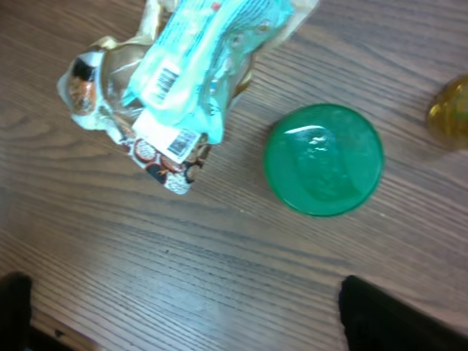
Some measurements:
Query: For an observer opposite the camera and looking at it, does the bottle at 466,116 appear to the left of the green lid?
Result: yes
Query: Which way should I slide the picture under the crop box to centre the green lid, right or left?
Result: left
Query: To put the bottle at 466,116 at the image centre by turning the camera, should the camera turn right or left?
Result: right
